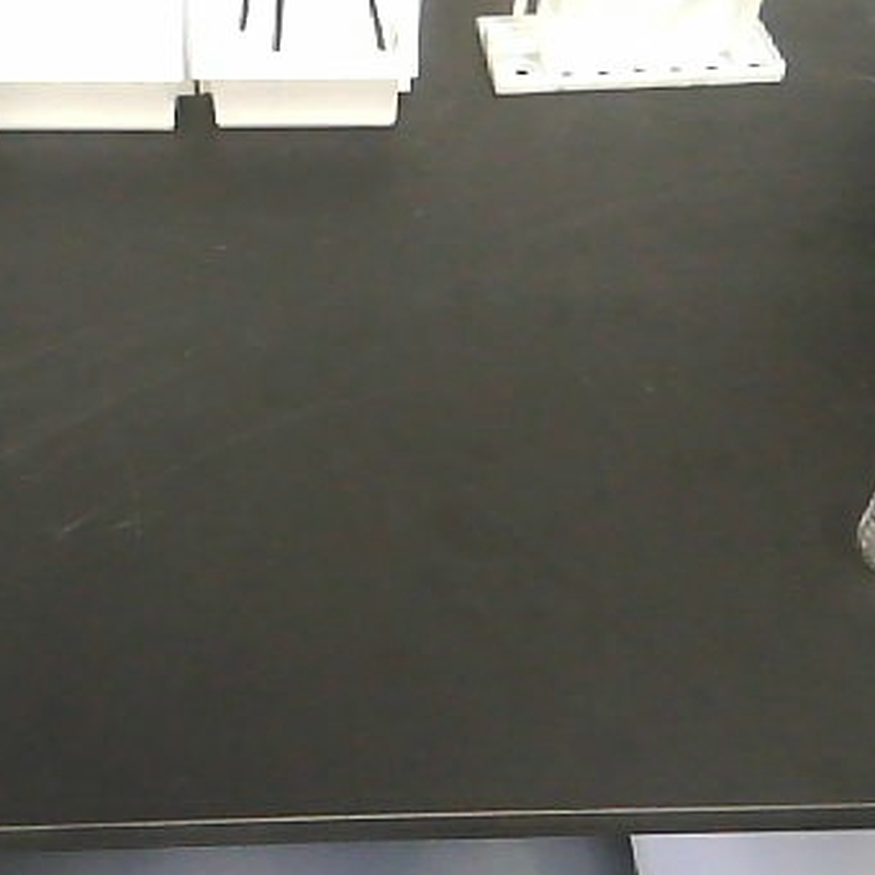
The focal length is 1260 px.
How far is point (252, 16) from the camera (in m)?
1.006
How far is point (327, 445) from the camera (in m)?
0.716
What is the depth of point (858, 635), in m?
0.633
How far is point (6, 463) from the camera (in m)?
0.696
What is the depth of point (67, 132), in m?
0.902
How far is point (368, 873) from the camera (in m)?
1.358
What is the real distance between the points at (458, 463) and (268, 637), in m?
0.153
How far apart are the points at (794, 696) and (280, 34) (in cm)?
65.7
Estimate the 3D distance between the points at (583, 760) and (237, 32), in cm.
67.5
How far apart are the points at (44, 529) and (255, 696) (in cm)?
15.6
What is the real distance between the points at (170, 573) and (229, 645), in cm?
5.6
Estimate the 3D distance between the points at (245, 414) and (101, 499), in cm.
9.7
